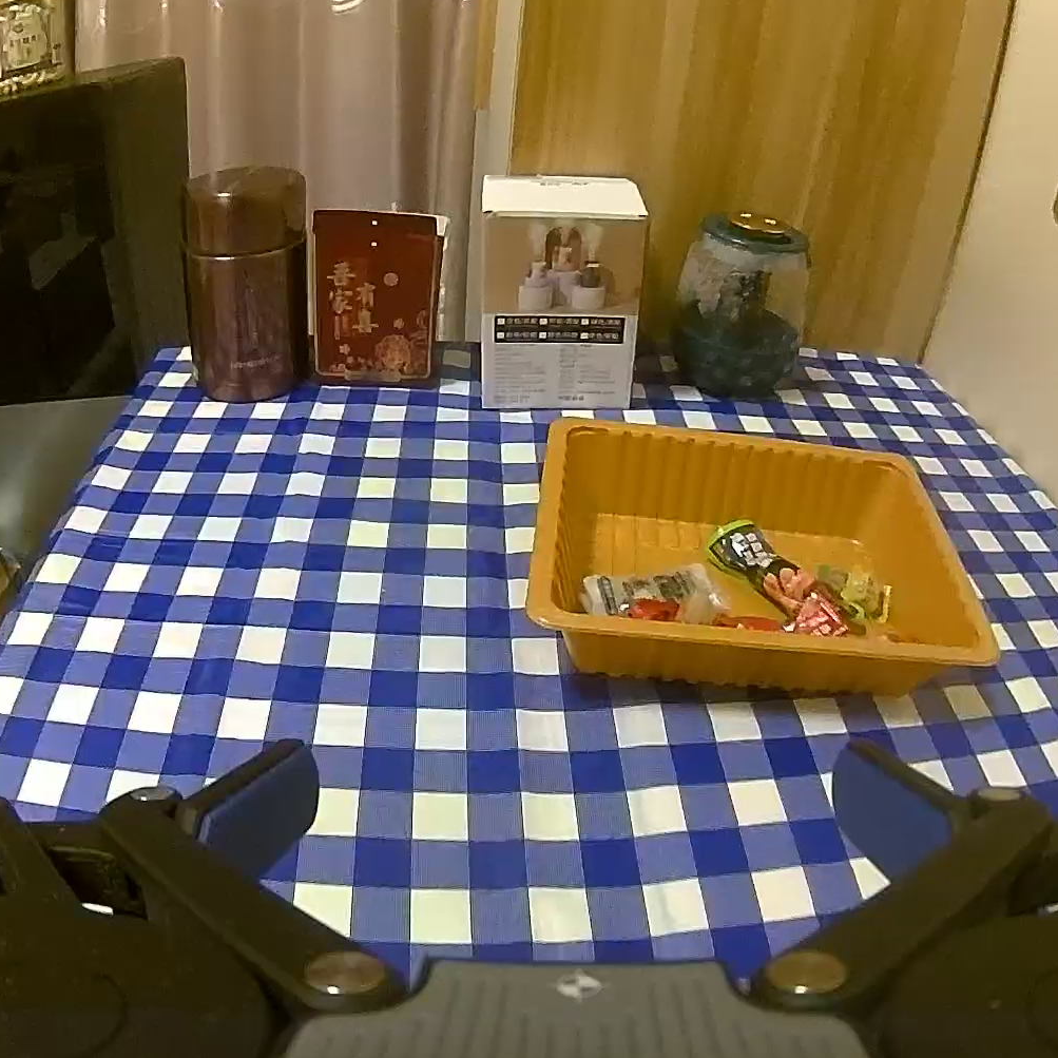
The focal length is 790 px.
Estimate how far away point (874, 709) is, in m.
0.45
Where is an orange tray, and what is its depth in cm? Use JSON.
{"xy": [629, 500], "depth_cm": 57.1}
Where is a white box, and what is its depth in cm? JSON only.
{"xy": [558, 243], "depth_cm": 59.1}
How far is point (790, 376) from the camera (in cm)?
75.0
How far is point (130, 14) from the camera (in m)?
1.07
